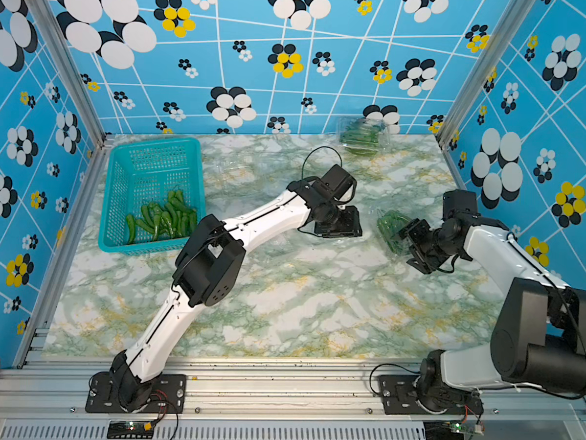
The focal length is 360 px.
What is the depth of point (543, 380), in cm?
43.3
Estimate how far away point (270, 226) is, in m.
0.62
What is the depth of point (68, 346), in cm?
81.7
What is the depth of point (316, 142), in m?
1.22
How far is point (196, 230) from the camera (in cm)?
59.1
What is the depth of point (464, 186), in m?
1.16
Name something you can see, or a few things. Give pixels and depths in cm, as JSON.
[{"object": "green peppers in basket", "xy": [154, 219], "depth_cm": 96.8}, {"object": "teal plastic basket", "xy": [151, 183], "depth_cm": 111.2}]
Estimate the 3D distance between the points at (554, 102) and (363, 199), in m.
0.50
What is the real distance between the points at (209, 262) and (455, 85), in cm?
96.4
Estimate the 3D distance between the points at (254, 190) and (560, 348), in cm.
76.2
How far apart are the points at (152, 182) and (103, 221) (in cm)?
23.7
